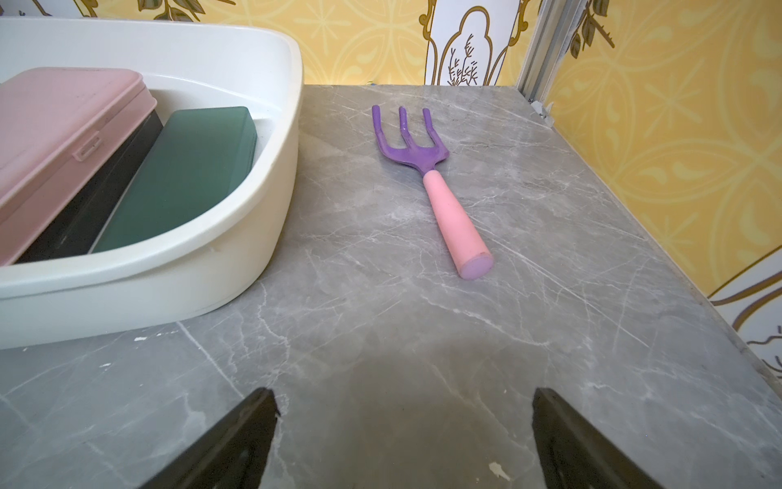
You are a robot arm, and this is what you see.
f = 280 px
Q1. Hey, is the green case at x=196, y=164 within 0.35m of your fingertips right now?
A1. Yes

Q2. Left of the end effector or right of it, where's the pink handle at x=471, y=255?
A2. The answer is right.

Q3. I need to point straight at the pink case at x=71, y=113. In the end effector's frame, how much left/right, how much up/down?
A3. The sideways and vertical offset from the gripper's axis to the pink case at x=71, y=113 is 0.234m to the left and 0.079m up.

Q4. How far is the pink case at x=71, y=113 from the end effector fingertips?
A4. 0.289m away.

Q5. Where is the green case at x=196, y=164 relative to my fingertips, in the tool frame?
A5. It's 0.162m to the left, 0.044m up and 0.159m forward.

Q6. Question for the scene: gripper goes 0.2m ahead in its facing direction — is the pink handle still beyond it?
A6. No

